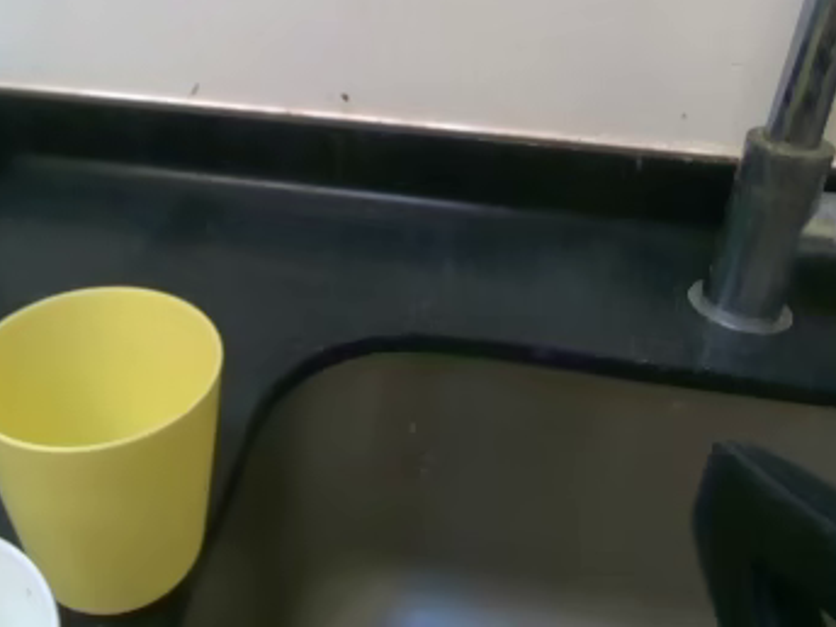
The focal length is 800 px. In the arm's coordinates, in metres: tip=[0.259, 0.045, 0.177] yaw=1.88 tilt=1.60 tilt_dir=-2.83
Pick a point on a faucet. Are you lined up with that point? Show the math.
Faucet: at (822, 42)
Spot straight below the gripper: below the picture
Offset right in the picture ~ 0.204 m
Offset up in the picture ~ 0.254 m
Picture right, in the arm's axes = (cos(yaw), sin(yaw)) = (cos(1.88), sin(1.88)) = (-0.304, 0.953)
Picture up, in the arm's axes = (-sin(yaw), cos(yaw)) = (-0.953, -0.304)
Move = offset right * picture right + offset up * picture up = 0.204 * (-0.304, 0.953) + 0.254 * (-0.953, -0.304) = (-0.304, 0.117) m
New position = tip + move = (0.259, 0.045) + (-0.304, 0.117) = (-0.045, 0.162) m
Distance to move = sqrt((-0.304)**2 + 0.117**2) = 0.326 m
Lined up (within 0.02 m)? 0.326 >= 0.02, so no
